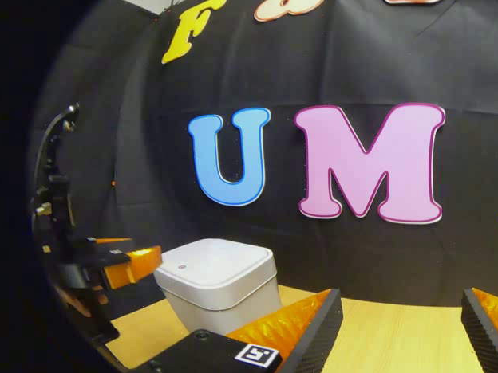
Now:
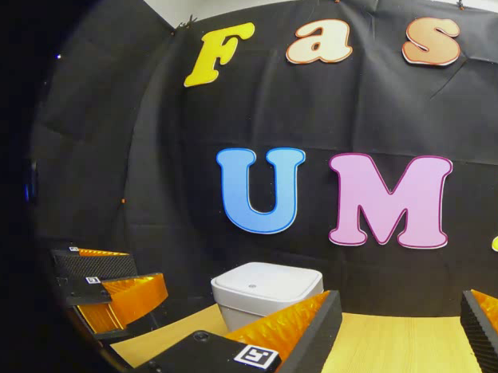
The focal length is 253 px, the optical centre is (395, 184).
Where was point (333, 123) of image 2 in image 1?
[300, 75]
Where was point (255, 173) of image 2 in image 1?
[223, 139]
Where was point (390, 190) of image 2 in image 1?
[366, 149]
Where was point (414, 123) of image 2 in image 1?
[395, 65]
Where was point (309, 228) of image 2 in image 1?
[283, 199]
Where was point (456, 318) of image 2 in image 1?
[456, 310]
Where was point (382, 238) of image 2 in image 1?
[360, 209]
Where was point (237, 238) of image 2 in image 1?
[217, 213]
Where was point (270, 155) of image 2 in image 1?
[236, 118]
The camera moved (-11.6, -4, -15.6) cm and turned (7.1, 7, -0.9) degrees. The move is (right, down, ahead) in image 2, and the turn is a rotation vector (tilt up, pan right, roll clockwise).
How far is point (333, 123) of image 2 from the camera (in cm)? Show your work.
Same point in image 1: (300, 75)
Lens distortion: too large to triangulate
Depth: about 69.4 cm
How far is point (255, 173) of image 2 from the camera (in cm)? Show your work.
Same point in image 1: (223, 139)
Lens distortion: too large to triangulate
Depth: about 68.6 cm
